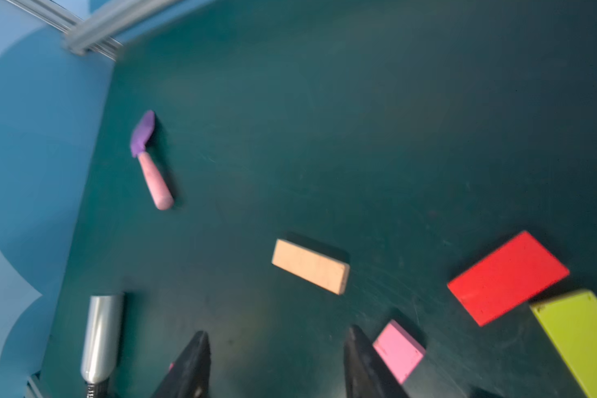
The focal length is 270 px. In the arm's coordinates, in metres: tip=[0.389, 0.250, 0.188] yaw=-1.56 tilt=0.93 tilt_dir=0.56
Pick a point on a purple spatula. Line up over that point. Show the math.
Purple spatula: at (157, 187)
Spot straight below the gripper: (384, 301)
Error right in the image: about -0.302 m
Error up in the image: about 0.138 m
Image right, in the arm's axes = (cos(yaw), sin(yaw)) = (cos(-1.56), sin(-1.56)) = (0.011, -1.000)
Image up, in the arm's axes = (-sin(yaw), cos(yaw)) = (1.000, 0.011)
Move = error right * image right + error up * image up = -0.302 * (0.011, -1.000) + 0.138 * (1.000, 0.011) = (0.135, 0.304) m
Target = tip + move = (0.389, 0.250) + (0.135, 0.304) = (0.524, 0.554) m
Length of the move = sqrt(0.135^2 + 0.304^2) = 0.333 m
Lined up before moving (within 0.02 m)? 0.333 >= 0.02, so no
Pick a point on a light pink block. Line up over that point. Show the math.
Light pink block: at (396, 346)
Spot straight below the gripper: (384, 301)
Error right in the image: about 0.009 m
Error up in the image: about -0.028 m
Image right, in the arm's axes = (cos(yaw), sin(yaw)) = (cos(-1.56), sin(-1.56)) = (0.011, -1.000)
Image up, in the arm's axes = (-sin(yaw), cos(yaw)) = (1.000, 0.011)
Move = error right * image right + error up * image up = 0.009 * (0.011, -1.000) + (-0.028) * (1.000, 0.011) = (-0.028, -0.009) m
Target = tip + move = (0.389, 0.250) + (-0.028, -0.009) = (0.361, 0.241) m
Length of the move = sqrt((-0.028)^2 + (-0.009)^2) = 0.029 m
Lined up before moving (within 0.02 m)? 0.029 >= 0.02, so no
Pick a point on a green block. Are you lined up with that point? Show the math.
Green block: at (589, 331)
Spot straight below the gripper: (384, 301)
Error right in the image: about 0.113 m
Error up in the image: about -0.009 m
Image right, in the arm's axes = (cos(yaw), sin(yaw)) = (cos(-1.56), sin(-1.56)) = (0.011, -1.000)
Image up, in the arm's axes = (-sin(yaw), cos(yaw)) = (1.000, 0.011)
Move = error right * image right + error up * image up = 0.113 * (0.011, -1.000) + (-0.009) * (1.000, 0.011) = (-0.008, -0.113) m
Target = tip + move = (0.389, 0.250) + (-0.008, -0.113) = (0.381, 0.137) m
Length of the move = sqrt((-0.008)^2 + (-0.113)^2) = 0.113 m
Lined up (within 0.02 m)? 0.113 >= 0.02, so no
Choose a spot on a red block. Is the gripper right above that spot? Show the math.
Red block: at (521, 269)
Spot straight below the gripper: (384, 301)
Error right in the image: about 0.089 m
Error up in the image: about 0.023 m
Image right, in the arm's axes = (cos(yaw), sin(yaw)) = (cos(-1.56), sin(-1.56)) = (0.011, -1.000)
Image up, in the arm's axes = (-sin(yaw), cos(yaw)) = (1.000, 0.011)
Move = error right * image right + error up * image up = 0.089 * (0.011, -1.000) + 0.023 * (1.000, 0.011) = (0.024, -0.089) m
Target = tip + move = (0.389, 0.250) + (0.024, -0.089) = (0.413, 0.161) m
Length of the move = sqrt(0.024^2 + (-0.089)^2) = 0.092 m
Lined up (within 0.02 m)? 0.092 >= 0.02, so no
